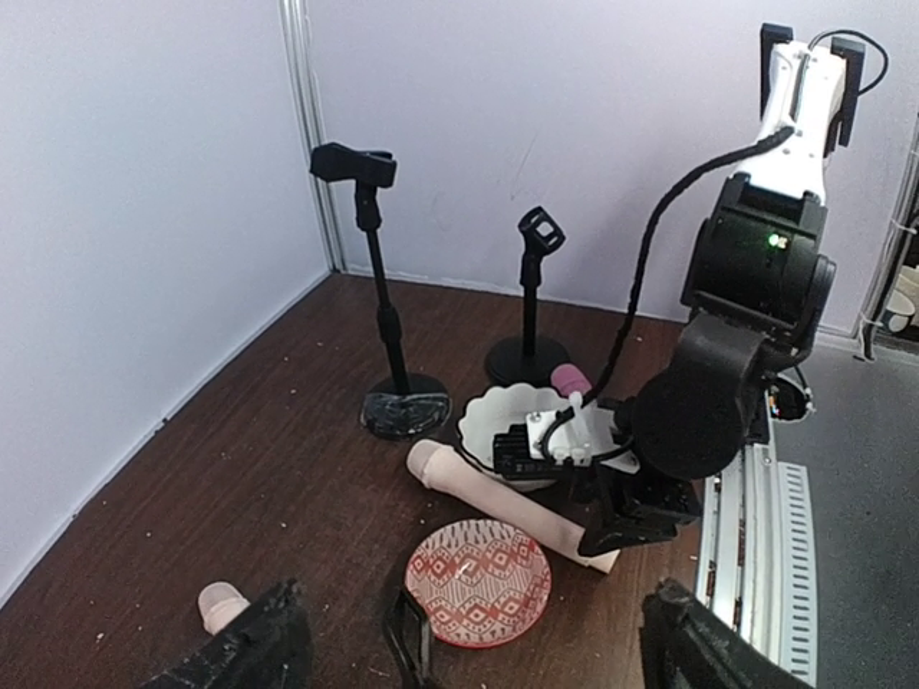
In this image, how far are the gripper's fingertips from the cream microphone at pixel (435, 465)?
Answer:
Roughly 38.7 centimeters
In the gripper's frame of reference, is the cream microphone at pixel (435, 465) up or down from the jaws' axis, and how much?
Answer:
20.6 centimeters down
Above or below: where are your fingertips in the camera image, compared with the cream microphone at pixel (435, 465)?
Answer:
Below
